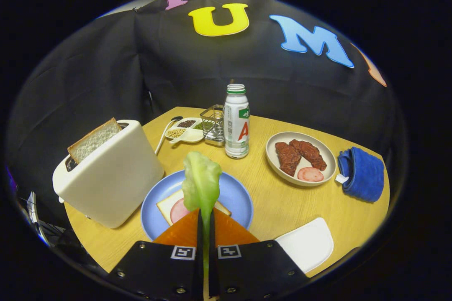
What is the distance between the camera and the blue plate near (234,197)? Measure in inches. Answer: Depth: 10.0 in.
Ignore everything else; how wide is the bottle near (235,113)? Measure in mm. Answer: 57 mm wide.
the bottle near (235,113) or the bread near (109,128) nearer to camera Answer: The bread is nearer the lens.
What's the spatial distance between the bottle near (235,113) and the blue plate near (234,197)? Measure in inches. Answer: About 7.7 in apart.
